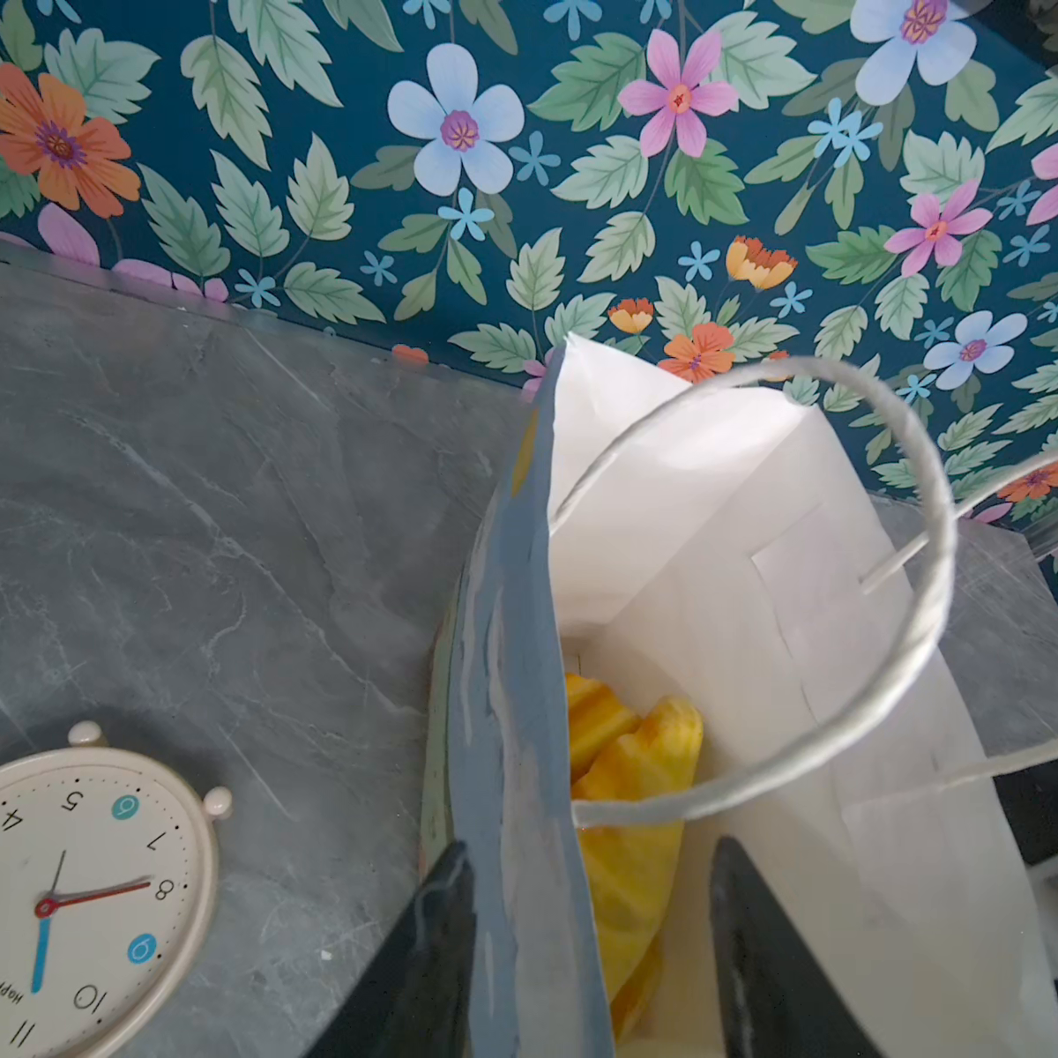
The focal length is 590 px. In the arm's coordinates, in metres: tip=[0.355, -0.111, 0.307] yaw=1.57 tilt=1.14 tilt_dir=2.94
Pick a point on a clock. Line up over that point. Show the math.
Clock: pixel (22, 923)
Spot straight below the gripper: (370, 968)
Offset right in the picture ~ -0.147 m
Offset up in the picture ~ 0.012 m
Picture right, in the arm's axes = (cos(yaw), sin(yaw)) = (cos(1.57), sin(1.57)) = (0.001, 1.000)
Picture up, in the arm's axes = (-sin(yaw), cos(yaw)) = (-1.000, 0.001)
Move = offset right * picture right + offset up * picture up = -0.147 * (0.001, 1.000) + 0.012 * (-1.000, 0.001) = (-0.012, -0.147) m
New position = tip + move = (0.355, -0.111) + (-0.012, -0.147) = (0.343, -0.258) m
Distance to move = sqrt((-0.012)**2 + (-0.147)**2) = 0.147 m
Lined up to begin with (within 0.02 m)? 0.147 >= 0.02, so no
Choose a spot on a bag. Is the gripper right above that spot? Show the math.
Bag: pixel (692, 589)
Spot straight below the gripper: (370, 968)
Offset right in the picture ~ 0.106 m
Offset up in the picture ~ 0.141 m
Picture right, in the arm's axes = (cos(yaw), sin(yaw)) = (cos(1.57), sin(1.57)) = (0.001, 1.000)
Picture up, in the arm's axes = (-sin(yaw), cos(yaw)) = (-1.000, 0.001)
Move = offset right * picture right + offset up * picture up = 0.106 * (0.001, 1.000) + 0.141 * (-1.000, 0.001) = (-0.141, 0.106) m
New position = tip + move = (0.355, -0.111) + (-0.141, 0.106) = (0.214, -0.005) m
Distance to move = sqrt((-0.141)**2 + 0.106**2) = 0.176 m
Lined up (within 0.02 m)? 0.176 >= 0.02, so no
